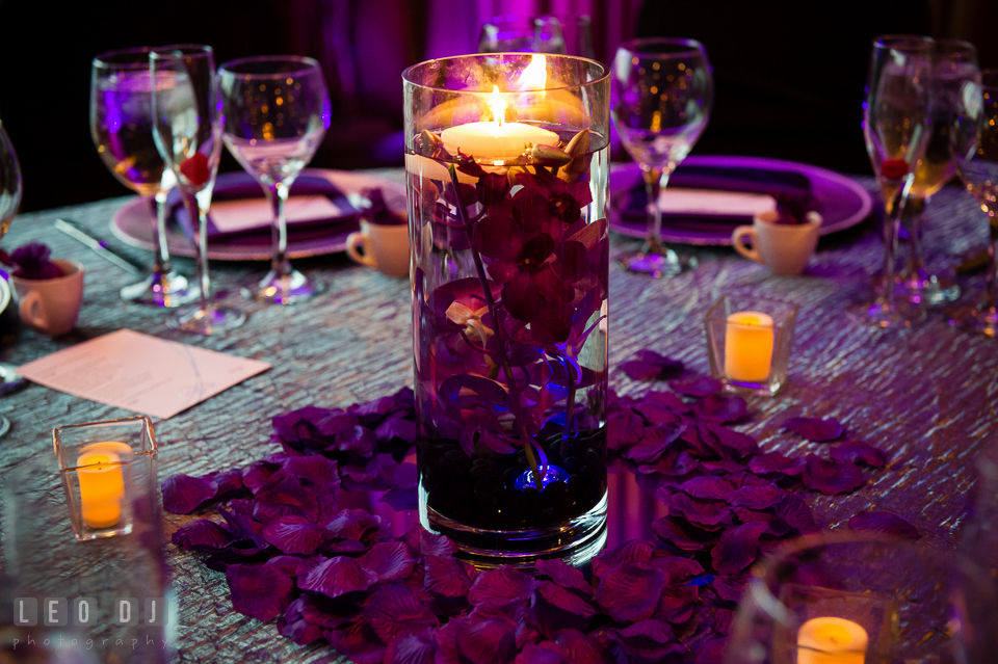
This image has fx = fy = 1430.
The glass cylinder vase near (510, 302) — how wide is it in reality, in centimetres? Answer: I'd estimate 12.3 cm.
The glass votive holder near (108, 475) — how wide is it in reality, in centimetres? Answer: I'd estimate 7.3 cm.
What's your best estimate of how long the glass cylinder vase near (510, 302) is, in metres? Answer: Approximately 0.328 m.
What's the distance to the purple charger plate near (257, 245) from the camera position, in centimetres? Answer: Looks like 151.6 cm.
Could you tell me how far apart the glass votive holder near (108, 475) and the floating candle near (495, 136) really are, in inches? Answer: About 12.6 in apart.
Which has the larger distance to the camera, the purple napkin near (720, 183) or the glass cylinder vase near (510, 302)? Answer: That would be the purple napkin.
